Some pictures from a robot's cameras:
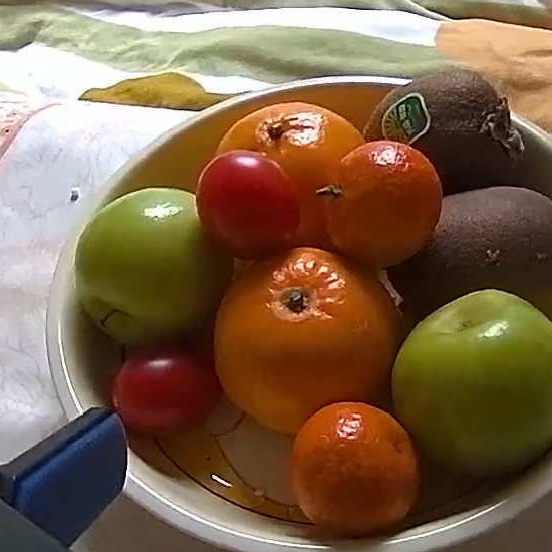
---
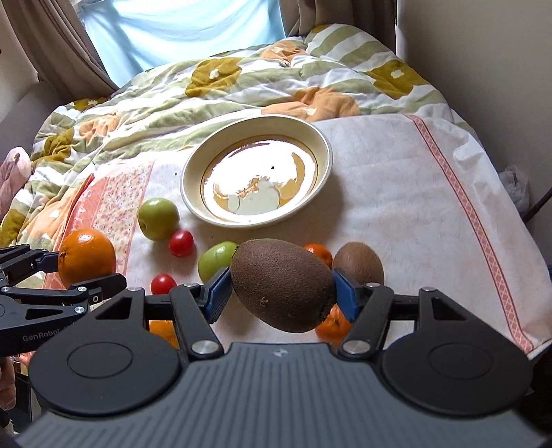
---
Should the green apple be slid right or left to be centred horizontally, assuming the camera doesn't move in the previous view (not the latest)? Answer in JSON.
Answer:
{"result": "left"}
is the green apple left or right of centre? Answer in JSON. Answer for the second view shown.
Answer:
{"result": "left"}
